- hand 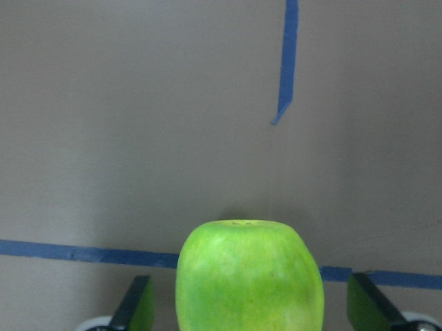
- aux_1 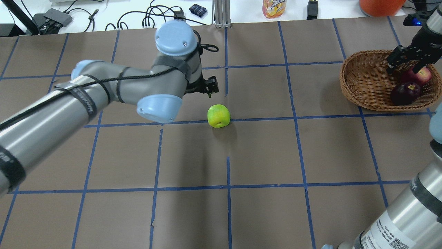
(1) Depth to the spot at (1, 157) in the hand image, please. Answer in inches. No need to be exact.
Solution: roughly 9 inches
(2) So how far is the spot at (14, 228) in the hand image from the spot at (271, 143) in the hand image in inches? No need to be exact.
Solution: roughly 8 inches
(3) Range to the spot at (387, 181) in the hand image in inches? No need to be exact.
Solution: roughly 9 inches
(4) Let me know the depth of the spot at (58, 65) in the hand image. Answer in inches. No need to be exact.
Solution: roughly 10 inches
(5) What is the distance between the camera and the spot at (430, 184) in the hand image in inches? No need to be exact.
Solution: roughly 9 inches
